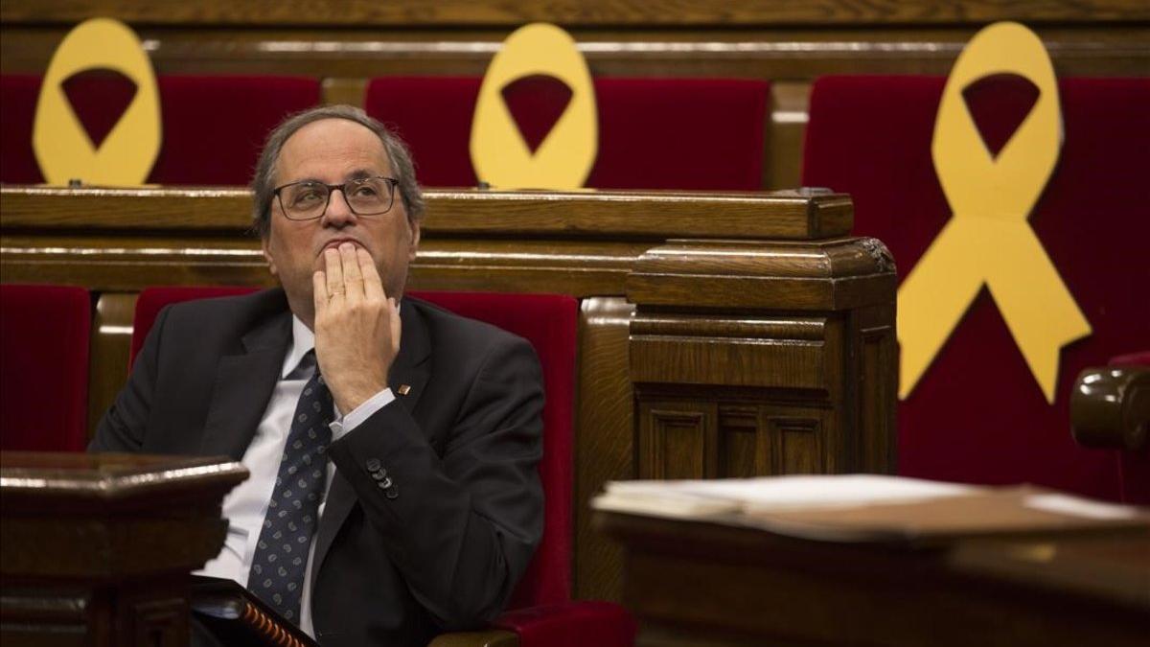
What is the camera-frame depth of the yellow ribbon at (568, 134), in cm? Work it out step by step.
Opposite edges: (534, 23), (534, 190)
Real span parallel to the image plane ≈ 24.9 cm
Apparent span = 190 - 23 = 167 px
Focal length ≈ 8710 px
Distance from the camera = focal length · real span / apparent span = 8710 · 24.9 / 167 = 1298.7 cm
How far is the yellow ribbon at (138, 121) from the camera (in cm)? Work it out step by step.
Opposite edges: (97, 18), (97, 186)
Real span parallel to the image plane ≈ 25.5 cm
Apparent span = 186 - 18 = 168 px
Distance from the camera = focal length · real span / apparent span = 8710 · 25.5 / 168 = 1322.1 cm
